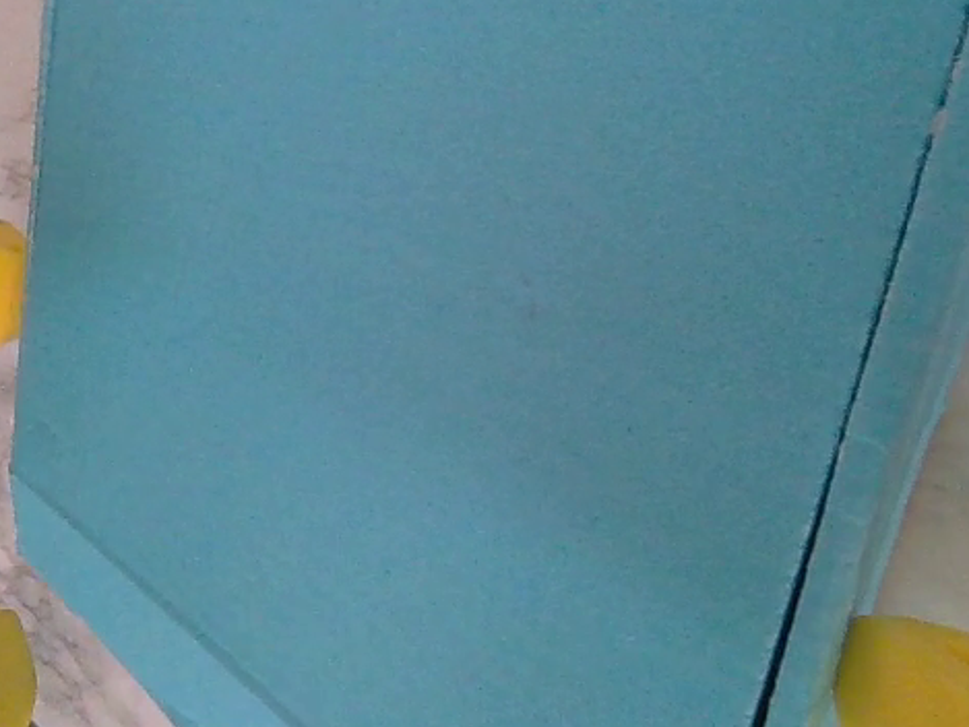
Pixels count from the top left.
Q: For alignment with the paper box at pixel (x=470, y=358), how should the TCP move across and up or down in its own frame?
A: 0.2in to the right and 0.9in up
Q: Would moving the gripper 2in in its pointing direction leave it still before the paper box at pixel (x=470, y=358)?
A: no
